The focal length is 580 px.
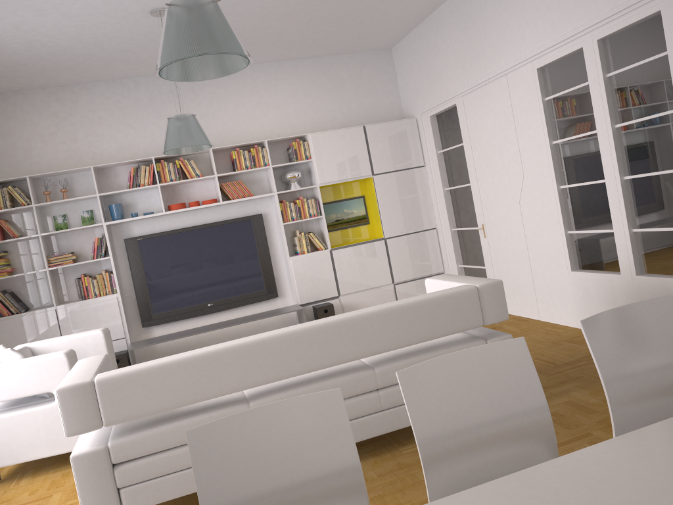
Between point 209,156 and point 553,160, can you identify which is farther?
point 209,156

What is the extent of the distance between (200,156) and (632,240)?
4.86 meters

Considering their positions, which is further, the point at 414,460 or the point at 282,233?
the point at 282,233

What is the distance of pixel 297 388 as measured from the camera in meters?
3.31

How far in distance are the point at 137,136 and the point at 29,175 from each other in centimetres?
129

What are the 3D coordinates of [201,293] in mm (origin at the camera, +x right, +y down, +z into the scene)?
(-1638, 646, 7069)

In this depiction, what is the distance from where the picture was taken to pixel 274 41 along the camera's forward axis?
6.66 metres

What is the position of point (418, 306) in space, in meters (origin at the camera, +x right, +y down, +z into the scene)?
(0.49, 0.40, 3.49)

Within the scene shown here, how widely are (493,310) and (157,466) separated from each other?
214 centimetres

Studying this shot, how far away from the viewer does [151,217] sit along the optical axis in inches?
275

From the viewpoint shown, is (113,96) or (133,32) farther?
(113,96)

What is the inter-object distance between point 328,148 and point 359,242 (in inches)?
49.1

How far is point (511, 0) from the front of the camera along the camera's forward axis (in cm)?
532

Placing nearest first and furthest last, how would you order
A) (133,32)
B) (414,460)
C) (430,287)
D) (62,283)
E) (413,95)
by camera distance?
(414,460)
(430,287)
(133,32)
(62,283)
(413,95)

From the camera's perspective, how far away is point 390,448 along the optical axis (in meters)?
3.51

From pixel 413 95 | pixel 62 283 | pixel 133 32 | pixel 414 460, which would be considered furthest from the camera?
pixel 413 95

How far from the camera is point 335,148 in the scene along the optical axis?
24.0 feet

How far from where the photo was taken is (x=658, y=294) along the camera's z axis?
14.3 ft

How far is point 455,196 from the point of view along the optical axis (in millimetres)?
7607

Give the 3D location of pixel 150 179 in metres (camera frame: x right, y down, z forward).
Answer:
(-2.16, -0.70, 6.77)

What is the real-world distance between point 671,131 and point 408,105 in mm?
4138

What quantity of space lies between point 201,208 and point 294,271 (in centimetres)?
137

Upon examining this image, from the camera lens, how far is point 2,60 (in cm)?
564
